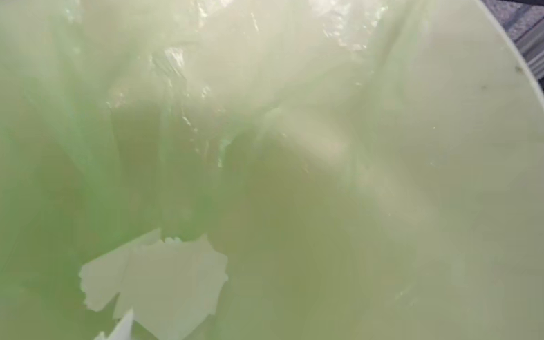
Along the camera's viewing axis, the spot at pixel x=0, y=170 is 206 mm out.
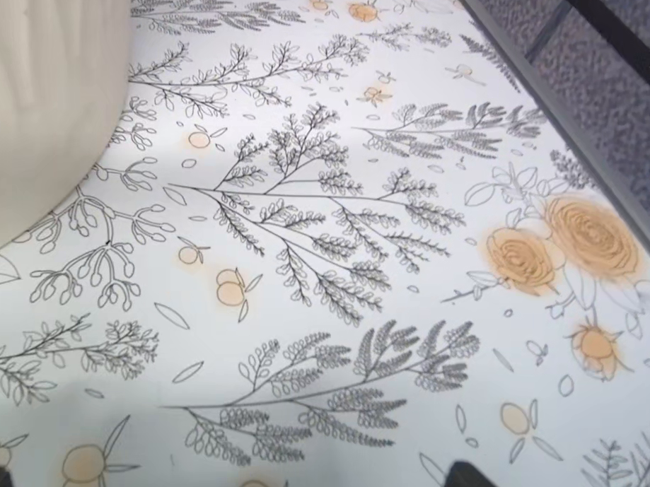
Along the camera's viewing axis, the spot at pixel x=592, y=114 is 370 mm out.
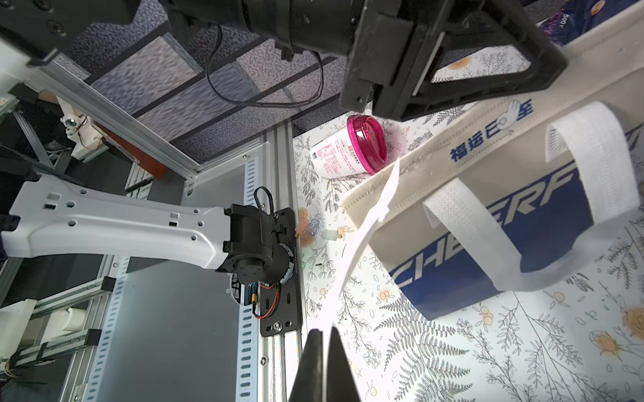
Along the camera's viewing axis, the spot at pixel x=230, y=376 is 444 mm out.
